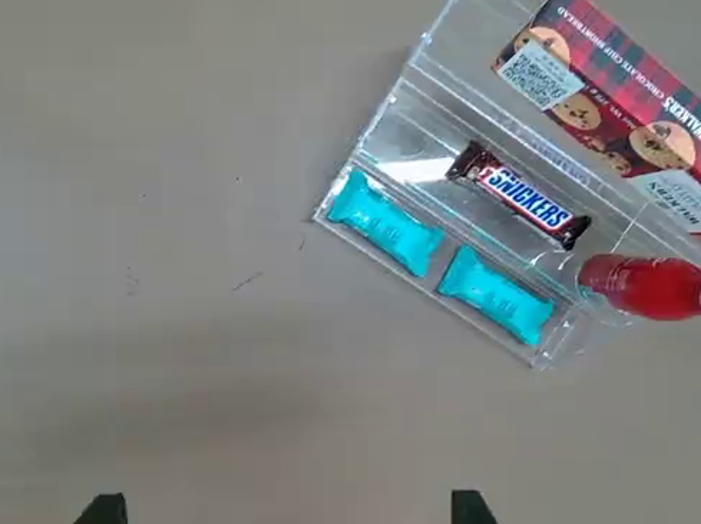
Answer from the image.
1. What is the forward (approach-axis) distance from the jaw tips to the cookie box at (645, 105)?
About 0.241 meters.
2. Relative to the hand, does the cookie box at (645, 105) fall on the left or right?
Right, as far as I can tell.
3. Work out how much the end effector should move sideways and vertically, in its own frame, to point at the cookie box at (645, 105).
Shift 0.227 meters right and 0.161 meters up.
